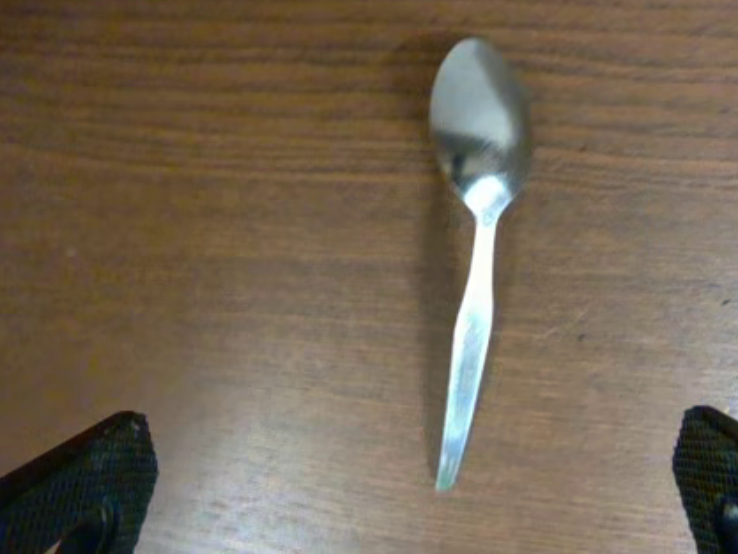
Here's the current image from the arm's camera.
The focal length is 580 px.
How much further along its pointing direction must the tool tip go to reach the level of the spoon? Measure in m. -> 0.068 metres.
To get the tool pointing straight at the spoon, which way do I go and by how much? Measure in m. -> Right by 0.015 metres, then up by 0.040 metres.
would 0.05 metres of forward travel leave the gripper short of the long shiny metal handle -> Yes.
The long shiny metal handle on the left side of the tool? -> No.
